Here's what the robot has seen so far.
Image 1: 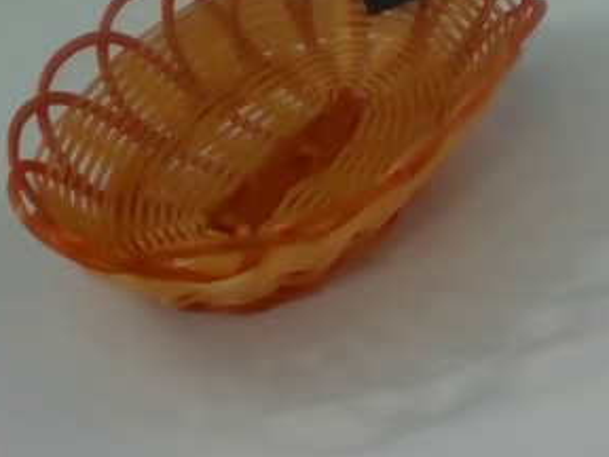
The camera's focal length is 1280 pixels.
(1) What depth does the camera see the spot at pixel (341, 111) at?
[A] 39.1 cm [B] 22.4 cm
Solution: A
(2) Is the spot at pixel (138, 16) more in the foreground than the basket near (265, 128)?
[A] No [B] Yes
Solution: A
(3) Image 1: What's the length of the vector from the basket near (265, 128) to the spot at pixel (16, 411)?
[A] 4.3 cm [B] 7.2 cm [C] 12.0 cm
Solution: C
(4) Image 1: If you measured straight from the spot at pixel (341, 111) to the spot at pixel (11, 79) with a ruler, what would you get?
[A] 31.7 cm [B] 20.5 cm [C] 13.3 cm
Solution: C
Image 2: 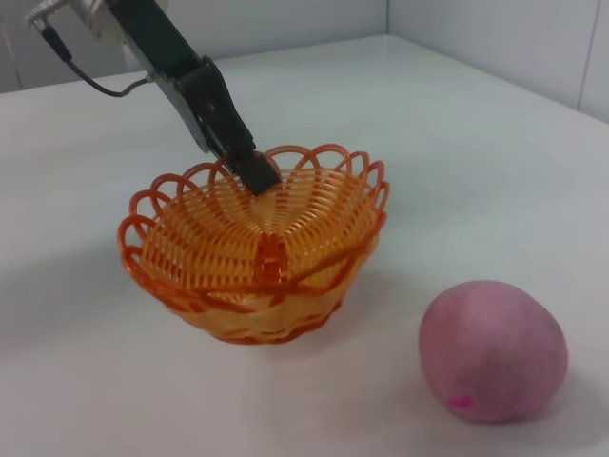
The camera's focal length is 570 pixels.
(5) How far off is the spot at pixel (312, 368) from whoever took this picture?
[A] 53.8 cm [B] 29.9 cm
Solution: B
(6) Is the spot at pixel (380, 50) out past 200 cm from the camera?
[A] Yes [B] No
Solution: B
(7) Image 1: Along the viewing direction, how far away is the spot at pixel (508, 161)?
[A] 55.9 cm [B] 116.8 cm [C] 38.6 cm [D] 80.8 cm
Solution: C
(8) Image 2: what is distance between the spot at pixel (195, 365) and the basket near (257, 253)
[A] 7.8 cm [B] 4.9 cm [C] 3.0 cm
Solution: A
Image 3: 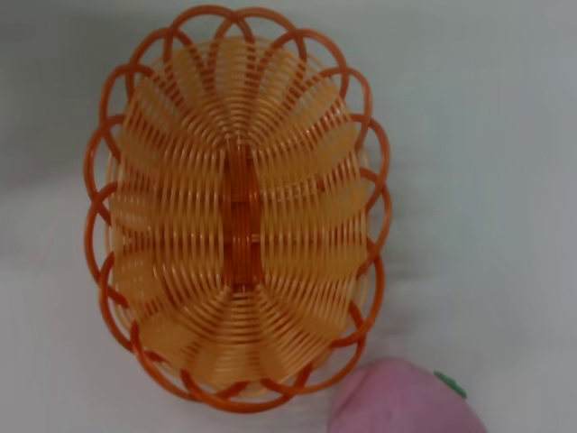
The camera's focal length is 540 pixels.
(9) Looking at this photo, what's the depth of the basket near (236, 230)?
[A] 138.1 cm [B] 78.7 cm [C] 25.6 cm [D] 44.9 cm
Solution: C
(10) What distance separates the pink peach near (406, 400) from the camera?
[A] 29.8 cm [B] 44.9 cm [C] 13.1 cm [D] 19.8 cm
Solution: D
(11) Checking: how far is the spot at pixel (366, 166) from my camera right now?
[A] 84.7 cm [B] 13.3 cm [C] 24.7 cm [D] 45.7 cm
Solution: C
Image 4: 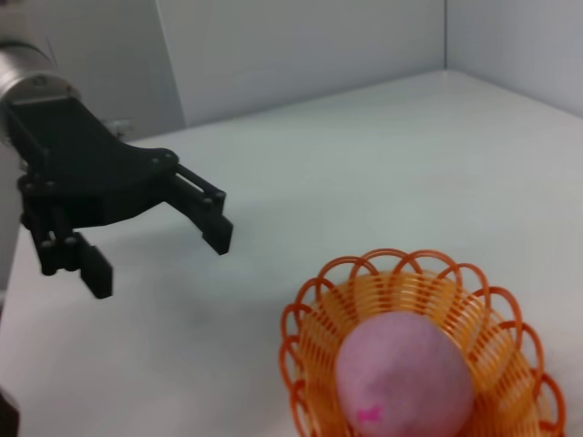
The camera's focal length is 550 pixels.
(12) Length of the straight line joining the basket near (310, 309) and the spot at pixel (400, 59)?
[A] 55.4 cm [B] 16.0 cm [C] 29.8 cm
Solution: A
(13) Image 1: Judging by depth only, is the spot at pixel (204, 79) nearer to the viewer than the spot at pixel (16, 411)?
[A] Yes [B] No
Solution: B
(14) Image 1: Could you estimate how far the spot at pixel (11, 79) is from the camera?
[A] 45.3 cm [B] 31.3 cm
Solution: A
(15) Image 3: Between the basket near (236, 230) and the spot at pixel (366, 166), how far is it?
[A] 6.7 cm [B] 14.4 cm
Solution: A
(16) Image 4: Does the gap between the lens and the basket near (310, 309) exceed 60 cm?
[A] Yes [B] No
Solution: B
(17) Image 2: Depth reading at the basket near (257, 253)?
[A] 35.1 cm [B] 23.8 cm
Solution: A
